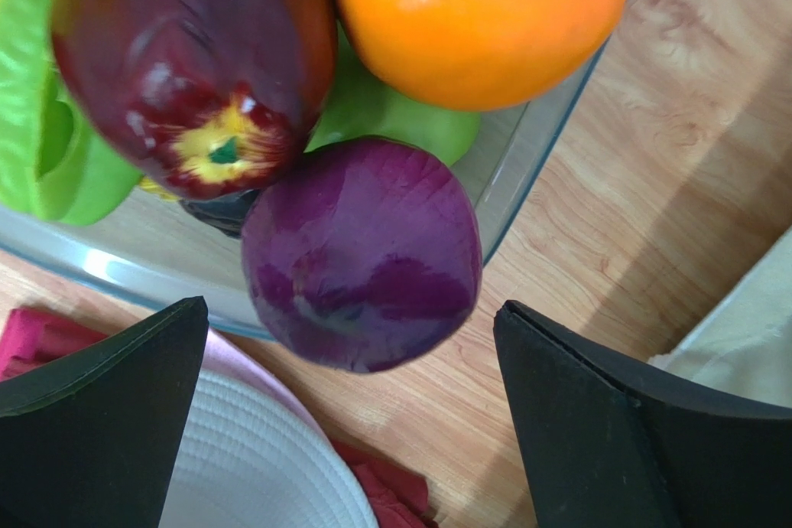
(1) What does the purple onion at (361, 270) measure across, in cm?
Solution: 7.2
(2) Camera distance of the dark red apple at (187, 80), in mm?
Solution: 107
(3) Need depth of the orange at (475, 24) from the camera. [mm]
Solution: 120
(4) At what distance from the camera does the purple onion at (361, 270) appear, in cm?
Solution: 13.5
